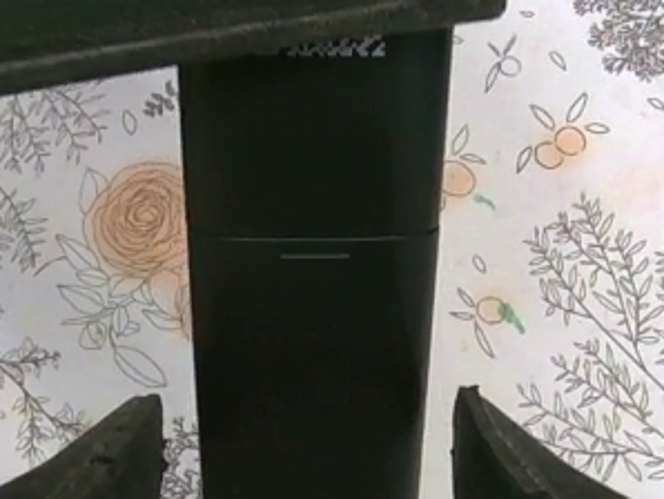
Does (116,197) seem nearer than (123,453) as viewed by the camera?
No

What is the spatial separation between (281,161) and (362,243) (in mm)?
18

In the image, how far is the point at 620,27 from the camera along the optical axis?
0.280 metres

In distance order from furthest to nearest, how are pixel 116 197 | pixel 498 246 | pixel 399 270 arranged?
pixel 116 197 → pixel 498 246 → pixel 399 270

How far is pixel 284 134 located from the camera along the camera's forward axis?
0.125 m

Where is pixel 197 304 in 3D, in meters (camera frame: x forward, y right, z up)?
(0.139, -0.022, -0.009)

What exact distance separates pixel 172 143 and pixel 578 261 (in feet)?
0.440

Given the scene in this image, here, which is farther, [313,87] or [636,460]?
[636,460]

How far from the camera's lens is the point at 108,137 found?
0.294 m

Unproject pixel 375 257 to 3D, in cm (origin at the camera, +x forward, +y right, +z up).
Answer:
(13.4, 0.7, -0.1)

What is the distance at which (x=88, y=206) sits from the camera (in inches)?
11.30

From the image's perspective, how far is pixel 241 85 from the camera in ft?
0.401

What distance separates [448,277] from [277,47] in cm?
16.0

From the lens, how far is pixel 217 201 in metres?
0.129

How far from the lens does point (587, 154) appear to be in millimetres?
268

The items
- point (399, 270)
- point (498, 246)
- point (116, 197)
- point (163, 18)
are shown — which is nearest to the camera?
point (163, 18)

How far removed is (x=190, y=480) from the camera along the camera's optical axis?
0.832 ft

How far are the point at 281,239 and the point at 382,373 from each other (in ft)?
0.094

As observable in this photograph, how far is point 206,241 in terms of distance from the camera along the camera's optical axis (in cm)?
13.3

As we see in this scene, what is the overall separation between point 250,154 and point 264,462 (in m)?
0.055

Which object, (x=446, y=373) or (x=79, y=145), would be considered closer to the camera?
(x=446, y=373)

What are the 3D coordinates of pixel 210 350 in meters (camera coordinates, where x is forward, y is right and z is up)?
(0.141, -0.020, -0.016)

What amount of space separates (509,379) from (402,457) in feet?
0.345
